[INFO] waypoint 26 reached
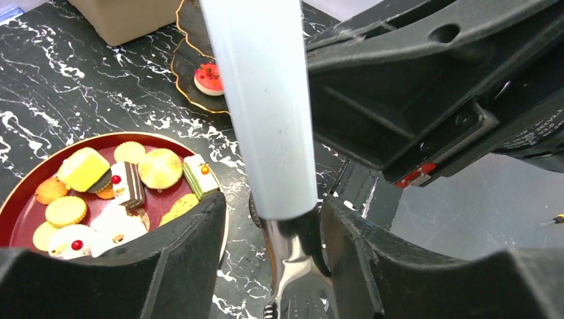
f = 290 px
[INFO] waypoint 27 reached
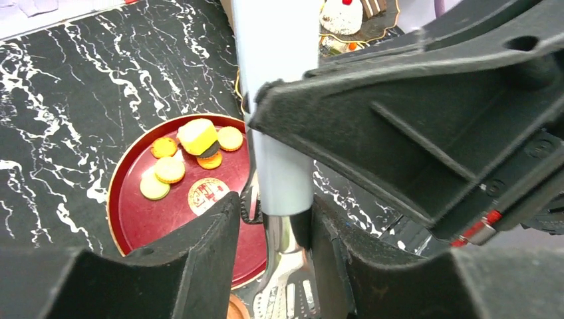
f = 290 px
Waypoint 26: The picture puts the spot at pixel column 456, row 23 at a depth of 9 centimeters.
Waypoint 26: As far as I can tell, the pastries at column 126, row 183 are 41 centimeters from the camera.
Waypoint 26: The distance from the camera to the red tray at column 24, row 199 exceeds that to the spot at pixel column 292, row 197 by 31 centimeters.
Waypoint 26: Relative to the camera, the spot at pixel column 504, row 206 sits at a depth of 59 centimeters.
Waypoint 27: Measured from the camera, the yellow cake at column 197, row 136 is 47 centimeters away.
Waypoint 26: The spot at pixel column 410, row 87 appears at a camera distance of 12 centimeters.
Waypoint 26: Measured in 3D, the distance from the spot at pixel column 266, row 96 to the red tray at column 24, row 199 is 49 centimeters.
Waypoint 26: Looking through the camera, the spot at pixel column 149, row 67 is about 57 centimeters away.
